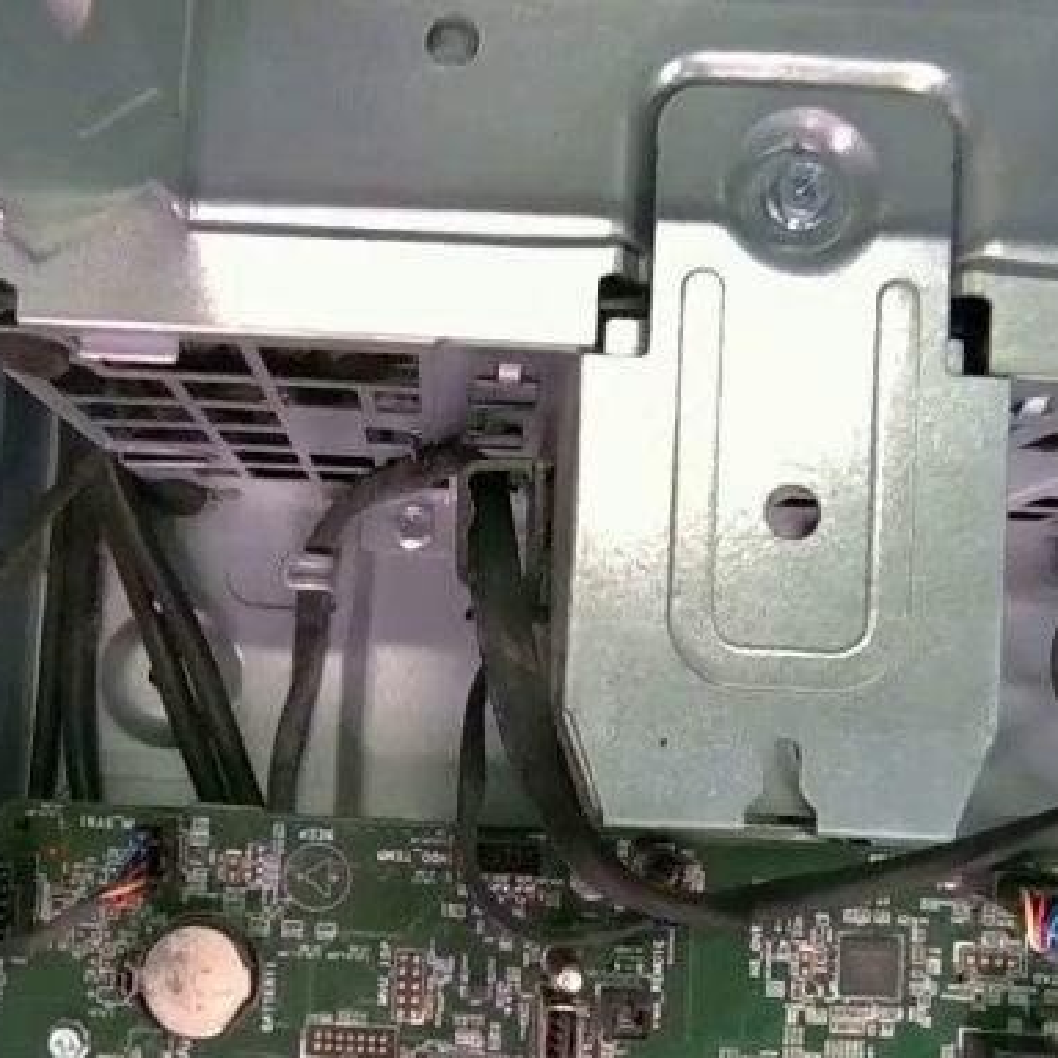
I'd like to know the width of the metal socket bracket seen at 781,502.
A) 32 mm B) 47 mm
B
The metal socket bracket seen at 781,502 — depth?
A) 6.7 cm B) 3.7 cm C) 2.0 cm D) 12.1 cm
D
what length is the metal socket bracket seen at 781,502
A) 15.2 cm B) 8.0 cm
B
